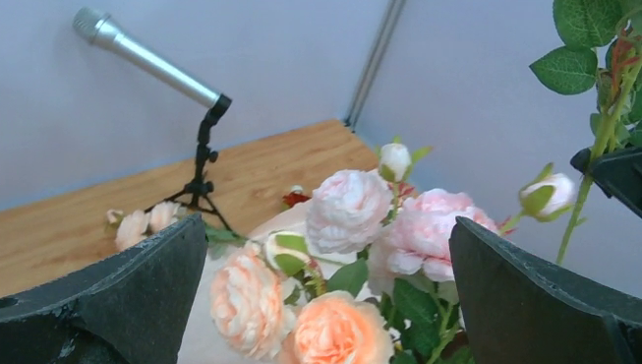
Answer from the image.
Depth reading at the surface at <11, 243>?
67 cm
From the camera's point of view, which is nearer: the surface at <254, 228> or the surface at <89, 97>?
The surface at <89, 97>
Looking at this photo, what's the depth of the surface at <558, 109>?
81 cm
